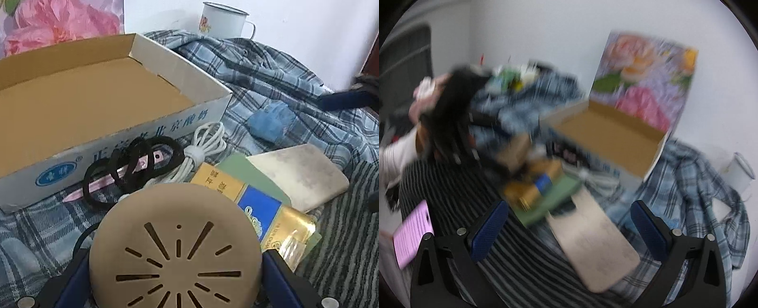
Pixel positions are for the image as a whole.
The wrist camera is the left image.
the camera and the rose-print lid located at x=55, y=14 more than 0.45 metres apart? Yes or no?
No
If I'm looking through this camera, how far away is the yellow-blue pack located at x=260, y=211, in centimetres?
13.6 centimetres
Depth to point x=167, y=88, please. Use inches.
12.4 inches
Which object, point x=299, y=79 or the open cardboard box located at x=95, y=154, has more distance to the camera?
Point x=299, y=79
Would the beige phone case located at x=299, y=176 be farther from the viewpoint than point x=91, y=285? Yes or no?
Yes
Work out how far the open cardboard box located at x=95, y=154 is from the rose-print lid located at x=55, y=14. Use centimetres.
26.3 centimetres
